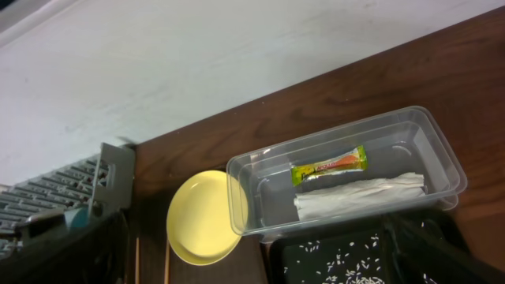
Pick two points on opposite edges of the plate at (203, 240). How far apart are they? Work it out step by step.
True size ≈ 18.3 cm
Edges: (190, 178), (210, 264)
Size in pixels = √((210 - 190)² + (264 - 178)²) = 88 px
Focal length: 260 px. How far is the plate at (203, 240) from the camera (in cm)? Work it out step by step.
Distance from the camera = focal length · true size / size in pixels = 260 · 18.3 / 88 = 54.1 cm
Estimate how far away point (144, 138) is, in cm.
69.4
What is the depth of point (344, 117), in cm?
51.1
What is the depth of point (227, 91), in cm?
58.1
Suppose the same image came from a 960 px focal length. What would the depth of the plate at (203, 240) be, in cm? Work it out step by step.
Distance from the camera = focal length · true size / size in pixels = 960 · 18.3 / 88 = 199.6 cm
